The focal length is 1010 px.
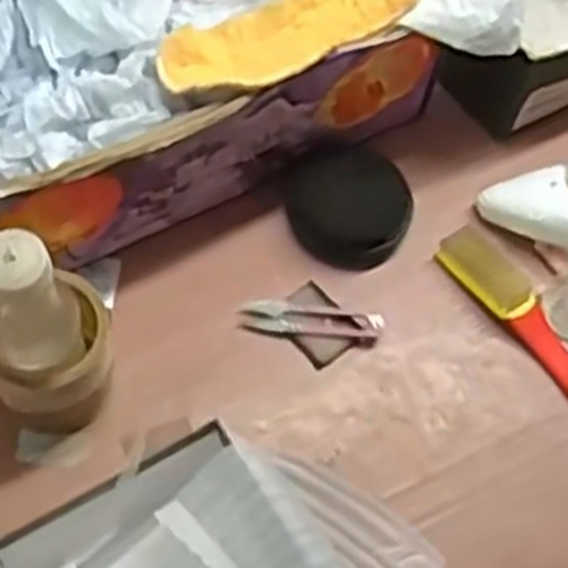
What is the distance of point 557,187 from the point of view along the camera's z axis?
78.4 centimetres

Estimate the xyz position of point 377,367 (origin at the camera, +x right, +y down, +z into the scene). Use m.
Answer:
(0.067, 0.061, 0.747)

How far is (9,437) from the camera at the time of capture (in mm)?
696

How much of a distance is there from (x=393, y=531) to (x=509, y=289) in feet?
0.702

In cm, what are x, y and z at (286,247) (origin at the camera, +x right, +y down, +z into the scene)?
(0.2, -2.8, 78.9)

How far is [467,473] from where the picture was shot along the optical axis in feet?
2.355

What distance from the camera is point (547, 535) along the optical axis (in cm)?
70.3

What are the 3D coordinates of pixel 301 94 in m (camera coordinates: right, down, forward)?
(0.012, -0.133, 0.712)

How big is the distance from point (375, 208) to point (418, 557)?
0.261 metres

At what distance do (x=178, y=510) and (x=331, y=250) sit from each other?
254 mm

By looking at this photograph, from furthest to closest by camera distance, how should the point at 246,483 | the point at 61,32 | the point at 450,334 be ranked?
the point at 450,334 → the point at 61,32 → the point at 246,483

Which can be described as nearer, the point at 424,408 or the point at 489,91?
the point at 424,408

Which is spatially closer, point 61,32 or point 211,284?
point 61,32

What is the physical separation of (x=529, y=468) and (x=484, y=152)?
0.905ft

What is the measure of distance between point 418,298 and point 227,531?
251 mm

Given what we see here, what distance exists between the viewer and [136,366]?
0.795 m

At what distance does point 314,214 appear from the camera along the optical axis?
0.787 metres

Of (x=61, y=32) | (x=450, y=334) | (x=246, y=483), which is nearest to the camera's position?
(x=246, y=483)

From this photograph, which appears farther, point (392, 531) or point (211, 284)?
point (211, 284)

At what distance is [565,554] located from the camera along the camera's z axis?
27.52 inches

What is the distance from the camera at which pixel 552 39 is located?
905mm

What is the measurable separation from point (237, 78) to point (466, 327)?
0.255m

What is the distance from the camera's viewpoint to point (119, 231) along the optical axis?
749 mm
